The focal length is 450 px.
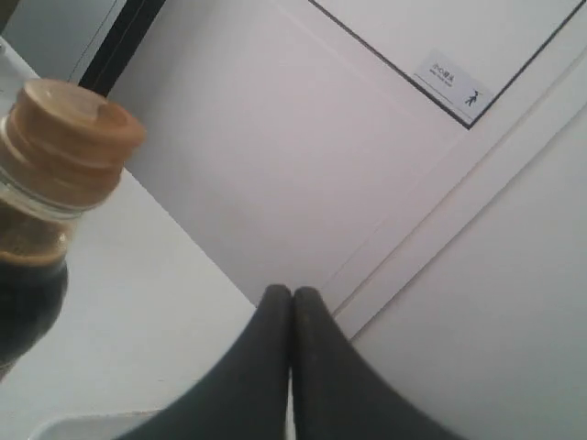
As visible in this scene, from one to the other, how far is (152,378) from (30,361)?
0.102 m

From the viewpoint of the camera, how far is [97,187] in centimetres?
15.8

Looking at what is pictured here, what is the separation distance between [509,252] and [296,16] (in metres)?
0.678

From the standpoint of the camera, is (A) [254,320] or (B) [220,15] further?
(B) [220,15]

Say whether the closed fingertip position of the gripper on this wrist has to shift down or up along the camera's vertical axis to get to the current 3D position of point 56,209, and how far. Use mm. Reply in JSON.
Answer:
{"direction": "up", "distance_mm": 29}

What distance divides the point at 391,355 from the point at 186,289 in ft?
1.945

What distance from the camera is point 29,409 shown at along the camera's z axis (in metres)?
0.311

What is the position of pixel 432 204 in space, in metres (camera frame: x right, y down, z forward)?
(0.290, 0.008, 0.937)

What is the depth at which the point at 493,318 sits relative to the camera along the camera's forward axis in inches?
35.40

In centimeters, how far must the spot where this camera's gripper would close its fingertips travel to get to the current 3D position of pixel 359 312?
91.1

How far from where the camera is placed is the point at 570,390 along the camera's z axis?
2.786ft

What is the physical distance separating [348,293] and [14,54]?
0.767 m

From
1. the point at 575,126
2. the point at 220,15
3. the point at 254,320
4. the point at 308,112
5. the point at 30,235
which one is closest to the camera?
the point at 254,320

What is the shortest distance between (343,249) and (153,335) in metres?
0.614

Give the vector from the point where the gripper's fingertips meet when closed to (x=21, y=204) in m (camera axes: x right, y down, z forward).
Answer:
(-0.090, -0.031, 0.033)

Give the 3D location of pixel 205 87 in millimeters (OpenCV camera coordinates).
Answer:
(-214, -281, 1121)

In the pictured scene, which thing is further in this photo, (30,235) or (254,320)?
(30,235)

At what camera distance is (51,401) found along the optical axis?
326 millimetres

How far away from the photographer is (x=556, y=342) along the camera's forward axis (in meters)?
0.859

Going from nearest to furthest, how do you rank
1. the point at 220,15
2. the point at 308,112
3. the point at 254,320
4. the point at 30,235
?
the point at 254,320
the point at 30,235
the point at 308,112
the point at 220,15

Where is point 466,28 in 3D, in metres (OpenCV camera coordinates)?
(0.344, -0.341, 0.902)

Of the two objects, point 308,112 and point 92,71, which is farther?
point 92,71

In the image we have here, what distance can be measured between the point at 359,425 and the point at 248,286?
3.443 feet

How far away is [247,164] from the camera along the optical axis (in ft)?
3.560

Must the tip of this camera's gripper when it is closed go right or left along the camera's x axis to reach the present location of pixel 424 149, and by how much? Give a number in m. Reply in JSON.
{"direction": "right", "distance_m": 0.274}

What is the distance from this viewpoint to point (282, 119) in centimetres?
105.0

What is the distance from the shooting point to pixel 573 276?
33.48 inches
